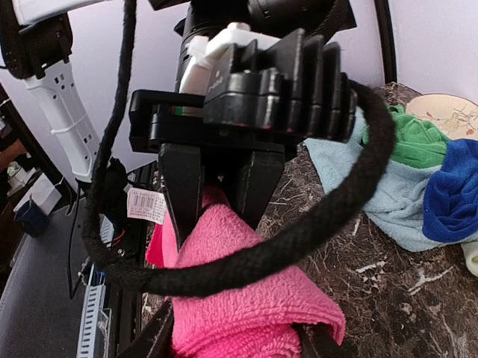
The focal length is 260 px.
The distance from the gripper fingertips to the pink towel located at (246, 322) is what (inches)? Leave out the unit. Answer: 1.4
